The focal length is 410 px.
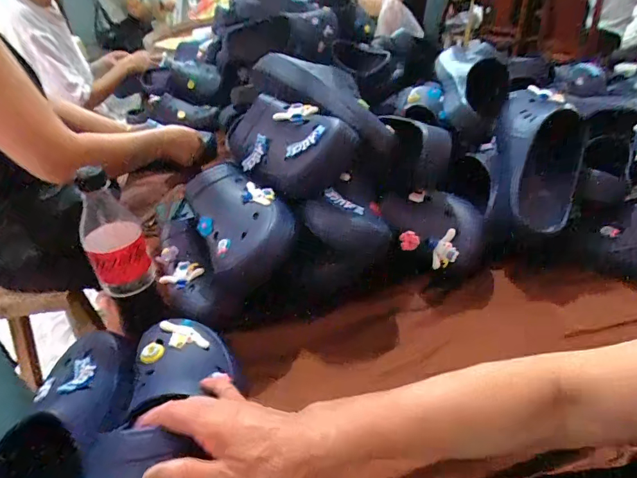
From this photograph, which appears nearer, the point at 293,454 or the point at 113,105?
the point at 293,454

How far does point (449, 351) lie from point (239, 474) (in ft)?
1.203

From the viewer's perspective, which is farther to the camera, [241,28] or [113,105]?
[113,105]

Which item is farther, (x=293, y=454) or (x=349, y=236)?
(x=349, y=236)

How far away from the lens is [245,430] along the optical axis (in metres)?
0.298

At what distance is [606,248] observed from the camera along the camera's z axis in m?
0.589

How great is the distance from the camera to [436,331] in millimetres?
556

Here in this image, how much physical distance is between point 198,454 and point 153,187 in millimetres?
750

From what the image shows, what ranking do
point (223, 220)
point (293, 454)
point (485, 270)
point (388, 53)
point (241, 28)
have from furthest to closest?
point (241, 28) > point (388, 53) > point (485, 270) > point (223, 220) > point (293, 454)

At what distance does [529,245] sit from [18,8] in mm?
1506

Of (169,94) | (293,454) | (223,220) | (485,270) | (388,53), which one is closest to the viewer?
(293,454)

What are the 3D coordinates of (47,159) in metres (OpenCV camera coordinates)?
(-0.434, -0.127, 0.658)

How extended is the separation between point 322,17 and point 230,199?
2.566 feet

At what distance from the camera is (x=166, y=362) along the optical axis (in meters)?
0.444

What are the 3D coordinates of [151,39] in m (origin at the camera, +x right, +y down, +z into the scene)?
(-0.813, -0.969, 1.999)

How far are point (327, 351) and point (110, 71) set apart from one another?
147.7cm

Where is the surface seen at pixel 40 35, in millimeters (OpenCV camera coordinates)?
(-839, -614, 1239)

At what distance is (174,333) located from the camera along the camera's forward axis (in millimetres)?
473

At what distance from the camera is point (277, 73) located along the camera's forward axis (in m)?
0.592

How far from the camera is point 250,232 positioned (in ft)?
1.761

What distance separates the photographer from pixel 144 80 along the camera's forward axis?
135.2cm

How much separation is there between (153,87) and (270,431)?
49.09 inches

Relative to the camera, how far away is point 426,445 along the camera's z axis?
0.322 meters
